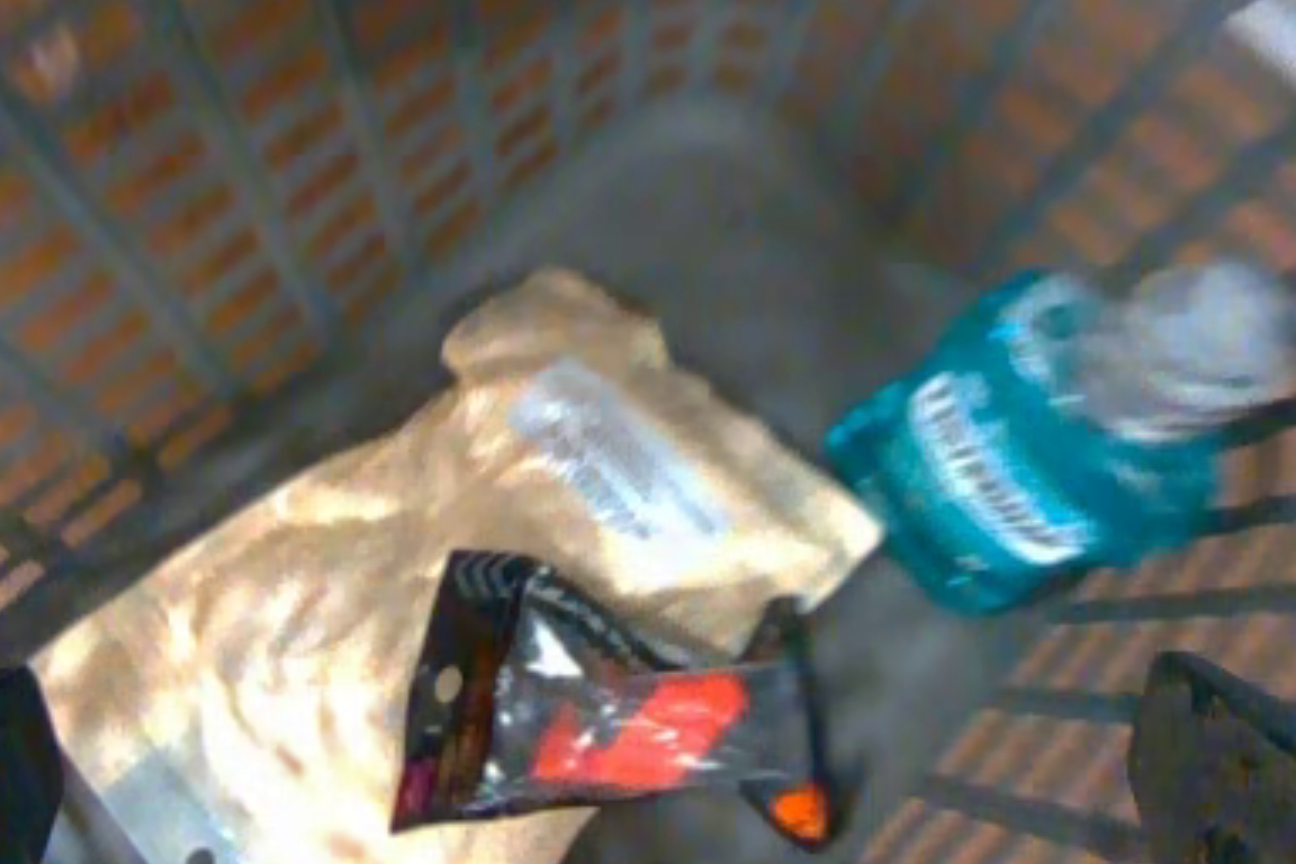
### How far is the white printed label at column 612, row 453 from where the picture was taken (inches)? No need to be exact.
14

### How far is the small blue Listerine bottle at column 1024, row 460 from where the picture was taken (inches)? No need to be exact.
11

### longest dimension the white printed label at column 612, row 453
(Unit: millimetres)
81

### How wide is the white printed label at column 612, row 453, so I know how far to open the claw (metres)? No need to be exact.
0.04

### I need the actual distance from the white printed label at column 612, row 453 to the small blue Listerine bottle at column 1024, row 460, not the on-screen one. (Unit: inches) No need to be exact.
5

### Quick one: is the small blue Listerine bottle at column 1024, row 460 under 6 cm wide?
no

